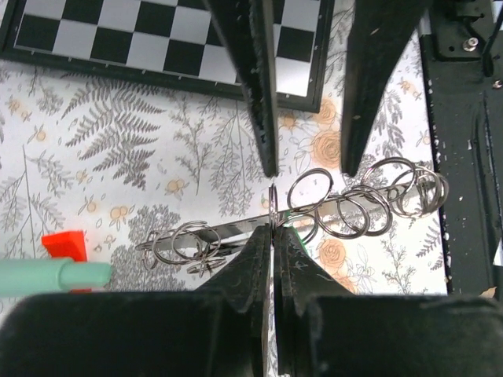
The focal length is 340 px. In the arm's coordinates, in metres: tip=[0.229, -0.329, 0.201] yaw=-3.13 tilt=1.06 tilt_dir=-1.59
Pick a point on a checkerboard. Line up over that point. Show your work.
Checkerboard: pixel (149, 35)
Spot straight below the gripper: (268, 246)
Offset right in the picture ~ -0.121 m
Offset up in the picture ~ 0.205 m
Picture right, in the arm's axes = (cos(yaw), sin(yaw)) = (cos(-3.13), sin(-3.13)) = (-1.000, -0.012)
Picture up, in the arm's axes = (-sin(yaw), cos(yaw)) = (0.012, -1.000)
Move = offset right * picture right + offset up * picture up = -0.121 * (-1.000, -0.012) + 0.205 * (0.012, -1.000) = (0.123, -0.204) m
Target = tip + move = (0.229, -0.329) + (0.123, -0.204) = (0.352, -0.533) m
Distance to move = sqrt(0.123**2 + (-0.204)**2) = 0.238 m
Lined up to begin with (within 0.02 m)? 0.238 >= 0.02, so no
